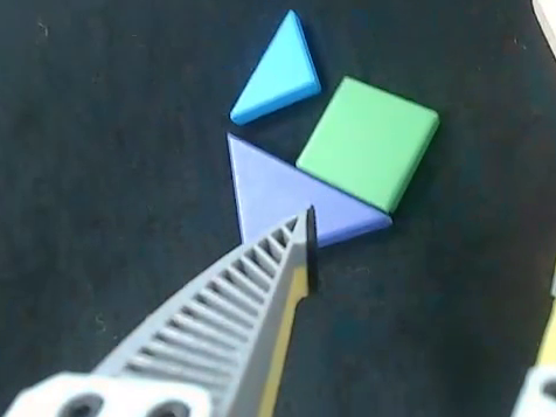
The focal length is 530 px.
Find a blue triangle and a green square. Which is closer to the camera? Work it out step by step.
Blue triangle: pixel (278, 73), depth ≈ 18.4 cm
Green square: pixel (366, 144), depth ≈ 16.3 cm
Compare the depths: 16.3 < 18.4
Closer to the camera: green square
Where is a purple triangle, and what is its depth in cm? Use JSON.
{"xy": [284, 193], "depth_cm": 16.5}
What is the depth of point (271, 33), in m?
0.20
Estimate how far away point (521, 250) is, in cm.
14.9
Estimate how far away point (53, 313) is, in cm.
18.3
